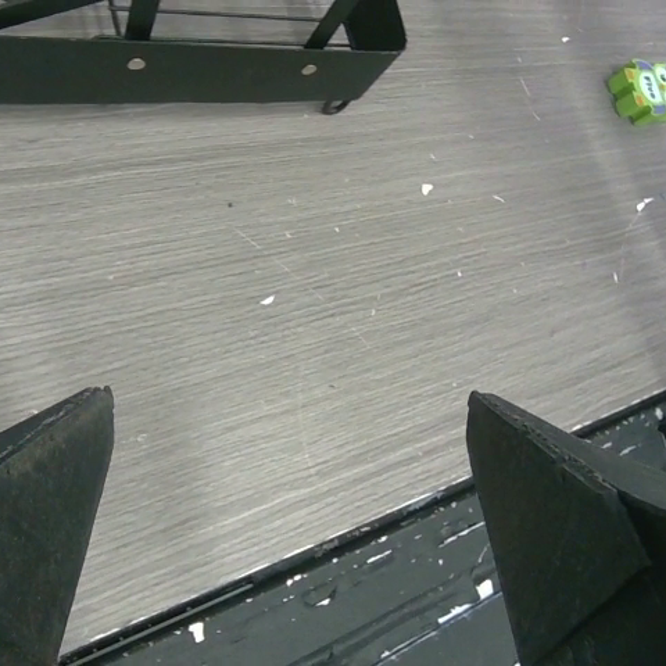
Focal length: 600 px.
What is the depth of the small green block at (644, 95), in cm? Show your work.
True size ≈ 5.7 cm
Endpoints: (632, 60), (654, 121)
Size in the image = sqrt((654 - 632)^2 + (121 - 60)^2) = 65 px
Depth = focal length * true size / size in the image = 600 * 5.7 / 65 = 52.6 cm
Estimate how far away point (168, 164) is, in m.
0.338
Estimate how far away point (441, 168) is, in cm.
42.4
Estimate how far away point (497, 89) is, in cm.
46.7
